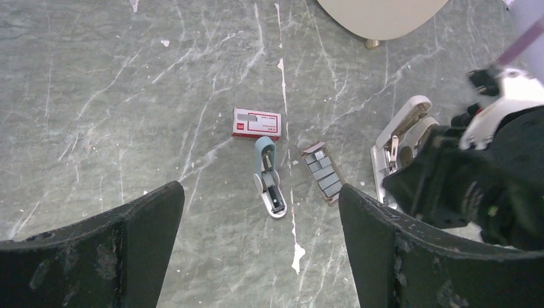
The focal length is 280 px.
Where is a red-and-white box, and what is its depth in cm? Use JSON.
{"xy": [256, 122], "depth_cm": 39.2}
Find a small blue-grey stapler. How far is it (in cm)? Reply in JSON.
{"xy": [268, 185], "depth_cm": 36.9}
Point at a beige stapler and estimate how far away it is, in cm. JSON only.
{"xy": [399, 138], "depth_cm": 41.3}
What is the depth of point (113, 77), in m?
0.372
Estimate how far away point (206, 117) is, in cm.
39.0
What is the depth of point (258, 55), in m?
0.444
